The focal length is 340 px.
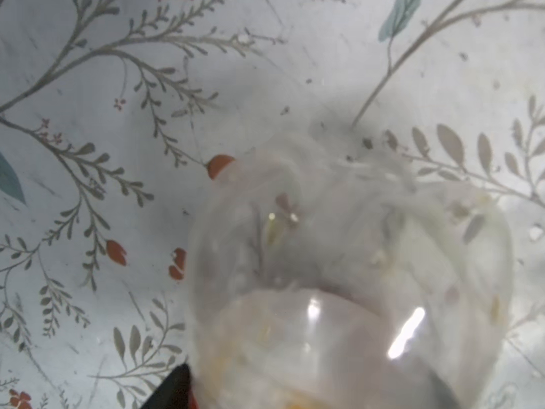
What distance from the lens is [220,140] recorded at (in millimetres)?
109

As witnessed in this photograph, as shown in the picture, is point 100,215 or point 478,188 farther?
point 100,215

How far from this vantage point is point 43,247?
0.15 metres

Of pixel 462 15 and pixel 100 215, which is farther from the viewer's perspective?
pixel 100 215

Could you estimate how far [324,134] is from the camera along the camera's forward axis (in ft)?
0.32

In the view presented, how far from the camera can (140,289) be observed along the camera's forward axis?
0.14 meters

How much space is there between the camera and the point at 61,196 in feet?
0.45

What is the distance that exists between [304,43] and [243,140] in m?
0.03

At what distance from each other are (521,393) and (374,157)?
8.3 cm

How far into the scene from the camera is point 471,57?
8.1cm

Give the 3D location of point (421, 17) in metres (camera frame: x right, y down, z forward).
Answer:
(0.039, -0.045, 0.082)

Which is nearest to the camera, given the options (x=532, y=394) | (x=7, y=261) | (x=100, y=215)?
(x=532, y=394)

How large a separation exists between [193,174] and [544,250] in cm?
10.8

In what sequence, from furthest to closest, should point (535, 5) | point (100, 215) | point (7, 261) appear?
point (7, 261) > point (100, 215) > point (535, 5)

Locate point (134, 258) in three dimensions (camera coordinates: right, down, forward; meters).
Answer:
(-0.052, 0.019, 0.133)

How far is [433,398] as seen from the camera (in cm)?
7.8

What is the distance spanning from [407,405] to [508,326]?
4.1 cm

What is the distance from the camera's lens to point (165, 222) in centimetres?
12.4

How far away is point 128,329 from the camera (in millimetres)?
144

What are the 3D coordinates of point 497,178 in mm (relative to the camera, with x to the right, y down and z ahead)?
(61, -7, 86)

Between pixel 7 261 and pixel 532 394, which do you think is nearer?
pixel 532 394

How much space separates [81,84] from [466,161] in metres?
0.13
